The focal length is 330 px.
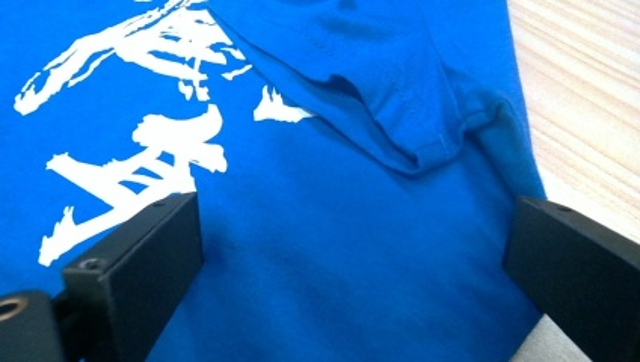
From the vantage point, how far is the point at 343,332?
0.084 m

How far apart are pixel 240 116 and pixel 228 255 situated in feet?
0.149

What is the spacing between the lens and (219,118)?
108mm

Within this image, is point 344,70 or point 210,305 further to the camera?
point 344,70

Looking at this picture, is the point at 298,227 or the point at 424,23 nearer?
the point at 298,227

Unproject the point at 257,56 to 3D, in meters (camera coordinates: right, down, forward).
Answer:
(-0.023, -0.046, 0.120)

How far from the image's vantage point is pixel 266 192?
0.097 meters

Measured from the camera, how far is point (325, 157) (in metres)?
0.101

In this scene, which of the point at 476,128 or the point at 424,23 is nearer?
the point at 476,128

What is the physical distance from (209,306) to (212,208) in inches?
1.06

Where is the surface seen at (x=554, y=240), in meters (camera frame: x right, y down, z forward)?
(0.051, 0.013, 0.070)

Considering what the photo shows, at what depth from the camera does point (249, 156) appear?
3.96 inches

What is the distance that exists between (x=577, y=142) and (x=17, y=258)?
183 mm

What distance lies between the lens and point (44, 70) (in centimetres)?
11.8

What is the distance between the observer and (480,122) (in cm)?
9.6

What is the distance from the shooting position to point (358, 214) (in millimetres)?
95

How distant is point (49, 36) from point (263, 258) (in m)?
0.126
